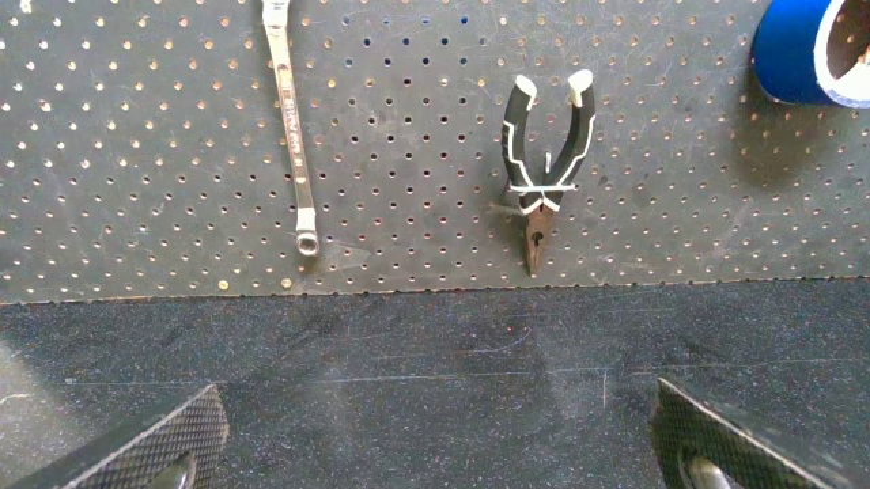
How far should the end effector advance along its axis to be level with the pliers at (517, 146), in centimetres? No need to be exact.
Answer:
22 cm along the approach axis.
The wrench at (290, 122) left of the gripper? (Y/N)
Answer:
Y
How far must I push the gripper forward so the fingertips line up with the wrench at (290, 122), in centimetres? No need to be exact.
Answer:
23 cm.
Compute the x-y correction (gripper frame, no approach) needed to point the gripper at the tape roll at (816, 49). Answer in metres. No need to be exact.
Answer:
The alignment correction needed for the tape roll at (816, 49) in the gripper's frame is 0.22 m to the right and 0.06 m up.
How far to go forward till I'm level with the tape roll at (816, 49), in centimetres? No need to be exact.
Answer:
23 cm or so.
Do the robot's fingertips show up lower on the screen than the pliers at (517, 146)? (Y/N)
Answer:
Y.
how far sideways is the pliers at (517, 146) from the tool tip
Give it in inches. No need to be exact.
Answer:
Close to 2 in to the right.
